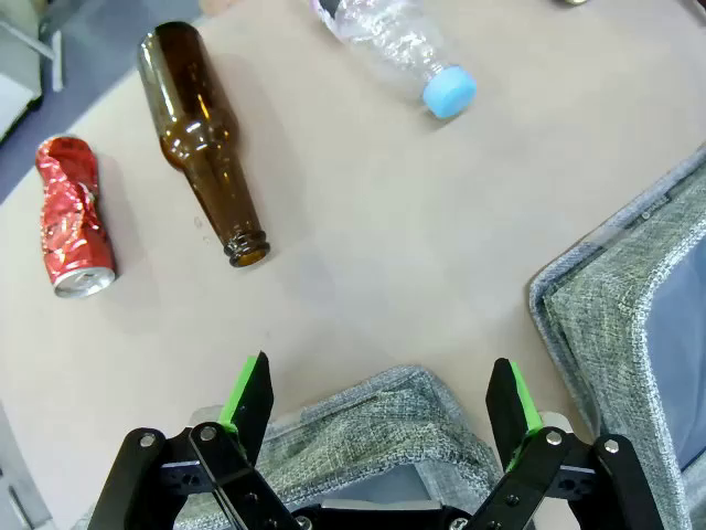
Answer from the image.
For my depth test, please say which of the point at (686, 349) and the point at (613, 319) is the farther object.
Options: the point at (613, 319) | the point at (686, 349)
the point at (686, 349)
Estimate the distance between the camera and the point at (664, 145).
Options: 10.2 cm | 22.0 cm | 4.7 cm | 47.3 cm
22.0 cm
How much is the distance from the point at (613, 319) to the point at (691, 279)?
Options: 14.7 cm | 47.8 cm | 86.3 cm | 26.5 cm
14.7 cm
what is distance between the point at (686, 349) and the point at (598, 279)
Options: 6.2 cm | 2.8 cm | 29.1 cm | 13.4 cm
13.4 cm
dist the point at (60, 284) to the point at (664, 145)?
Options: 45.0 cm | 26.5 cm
45.0 cm
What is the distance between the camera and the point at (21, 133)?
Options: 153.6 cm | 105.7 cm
153.6 cm
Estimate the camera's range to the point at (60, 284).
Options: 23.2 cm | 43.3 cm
23.2 cm
